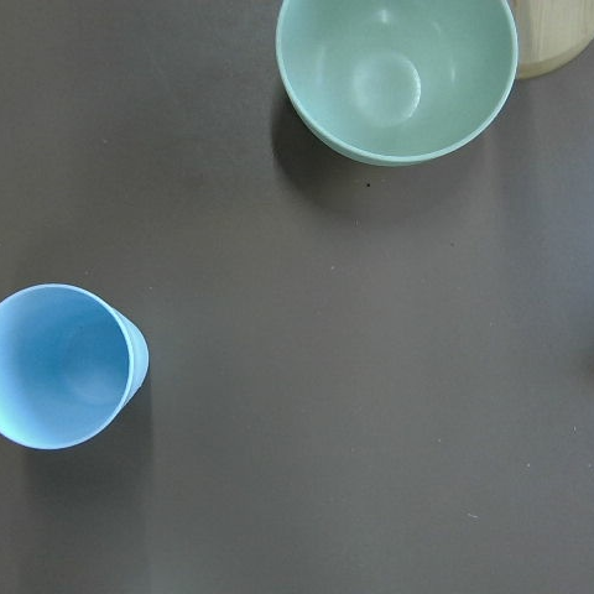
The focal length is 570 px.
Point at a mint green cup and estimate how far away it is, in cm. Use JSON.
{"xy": [395, 83], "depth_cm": 36.2}
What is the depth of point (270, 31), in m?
0.372
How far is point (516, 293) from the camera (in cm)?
36.3
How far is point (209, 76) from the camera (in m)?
0.368
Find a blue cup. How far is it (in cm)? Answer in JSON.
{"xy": [60, 361], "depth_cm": 34.8}
